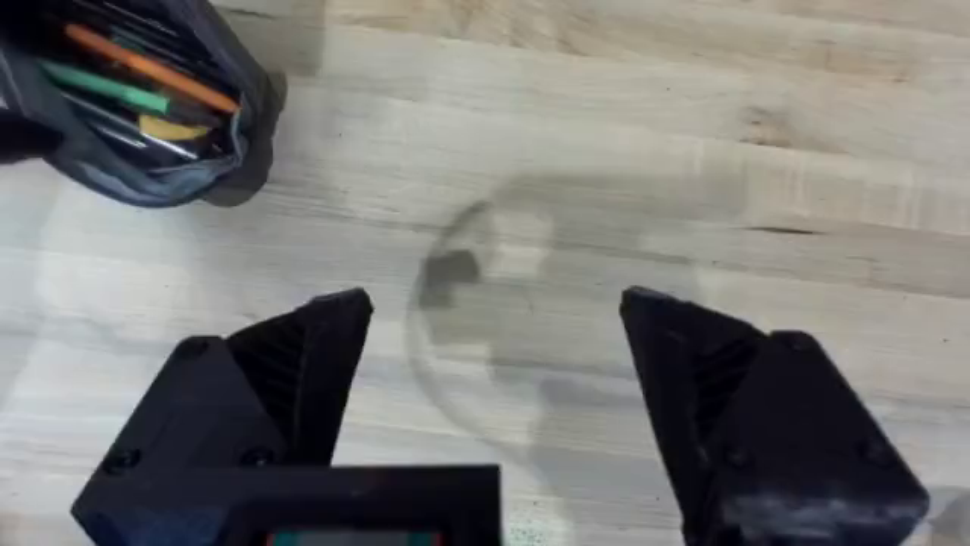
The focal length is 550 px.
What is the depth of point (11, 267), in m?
0.40
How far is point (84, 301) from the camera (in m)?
0.40
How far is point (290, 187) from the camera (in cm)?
39.4
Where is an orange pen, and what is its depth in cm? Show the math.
Position in the image: (79, 32)
Opposite edges: (65, 27), (235, 110)
Size in the image = √((235 - 65)² + (110 - 27)²) = 189 px
Physical size ≈ 11.4 cm
Depth = focal length × physical size / size in the image = 550 × 11.4 / 189 = 33.2 cm
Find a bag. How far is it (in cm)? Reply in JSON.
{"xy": [143, 187], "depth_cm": 32.5}
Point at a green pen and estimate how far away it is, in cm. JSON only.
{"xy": [65, 75], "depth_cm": 34.5}
